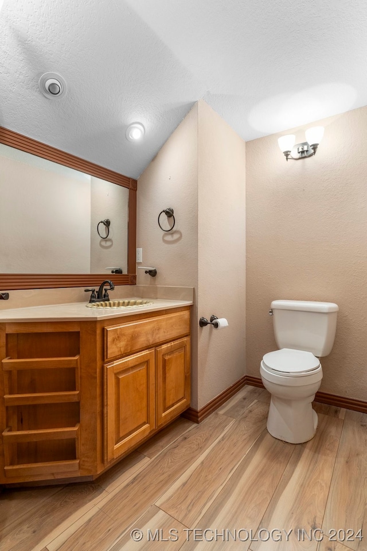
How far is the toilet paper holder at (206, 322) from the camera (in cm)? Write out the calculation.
Edge pixels: (198, 323), (217, 323)
Physical span ≈ 13.2 cm
Apparent span = 217 - 198 = 19 px
Focal length ≈ 260 px
Depth = focal length · physical span / apparent span = 260 · 13.2 / 19 = 180.6 cm
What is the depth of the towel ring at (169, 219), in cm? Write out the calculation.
Edge pixels: (166, 208), (166, 232)
Physical span ≈ 17.8 cm
Apparent span = 232 - 208 = 24 px
Depth = focal length · physical span / apparent span = 260 · 17.8 / 24 = 192.8 cm
